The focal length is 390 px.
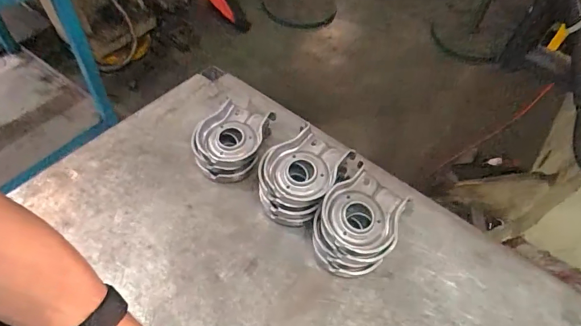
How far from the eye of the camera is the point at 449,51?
6.239ft

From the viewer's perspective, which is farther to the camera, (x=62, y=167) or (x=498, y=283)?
(x=62, y=167)

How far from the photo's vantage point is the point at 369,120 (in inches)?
76.23

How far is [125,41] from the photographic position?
73.40 inches

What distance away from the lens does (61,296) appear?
31.1 cm

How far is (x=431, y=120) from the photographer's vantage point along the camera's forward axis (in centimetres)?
175.5

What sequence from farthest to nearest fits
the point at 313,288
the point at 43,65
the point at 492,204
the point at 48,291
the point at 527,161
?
the point at 43,65, the point at 527,161, the point at 492,204, the point at 313,288, the point at 48,291

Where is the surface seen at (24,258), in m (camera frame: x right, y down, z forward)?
(-0.203, 0.073, 0.299)

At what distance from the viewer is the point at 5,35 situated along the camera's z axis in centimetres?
158.5

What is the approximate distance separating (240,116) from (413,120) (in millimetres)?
1328

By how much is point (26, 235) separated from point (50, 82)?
1.542m

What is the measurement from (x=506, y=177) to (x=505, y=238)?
636 mm

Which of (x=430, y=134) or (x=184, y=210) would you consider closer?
(x=184, y=210)

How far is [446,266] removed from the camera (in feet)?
1.877

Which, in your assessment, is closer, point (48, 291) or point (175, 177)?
point (48, 291)

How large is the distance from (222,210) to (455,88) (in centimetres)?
149.4

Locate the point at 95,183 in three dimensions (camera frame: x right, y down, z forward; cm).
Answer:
(-30.8, 3.2, 61.7)

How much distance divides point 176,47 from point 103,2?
1.341 ft

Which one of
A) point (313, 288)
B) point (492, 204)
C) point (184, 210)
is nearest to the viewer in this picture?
point (313, 288)

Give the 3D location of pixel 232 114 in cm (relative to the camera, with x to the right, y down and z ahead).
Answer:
(-9.8, -8.3, 66.6)

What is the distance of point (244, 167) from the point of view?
24.46 inches

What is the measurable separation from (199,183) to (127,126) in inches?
7.13

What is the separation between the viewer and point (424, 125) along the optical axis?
69.25 inches
